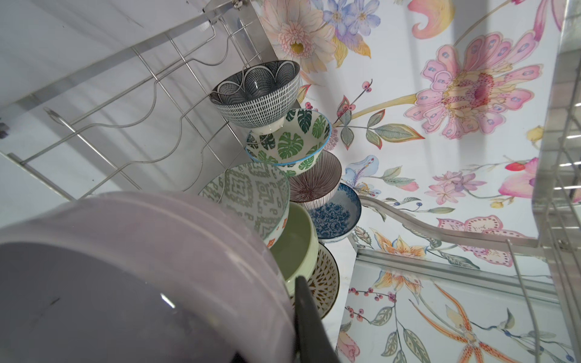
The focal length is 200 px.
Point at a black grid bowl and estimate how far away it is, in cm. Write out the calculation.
Position in the image: (253, 103)
Endpoints: (219, 111), (300, 80)
Apparent size = √((300 - 219)² + (111 - 80)²) = 87 px
Real size ≈ 9.6 cm
Depth = focal length × real size / apparent size = 200 × 9.6 / 87 = 22.1 cm
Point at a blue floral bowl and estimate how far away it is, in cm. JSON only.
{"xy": [336, 218], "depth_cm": 38.9}
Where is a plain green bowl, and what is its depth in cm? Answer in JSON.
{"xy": [295, 248], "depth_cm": 22.5}
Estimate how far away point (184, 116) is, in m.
0.260
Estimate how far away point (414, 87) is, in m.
0.325
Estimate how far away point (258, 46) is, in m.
0.315
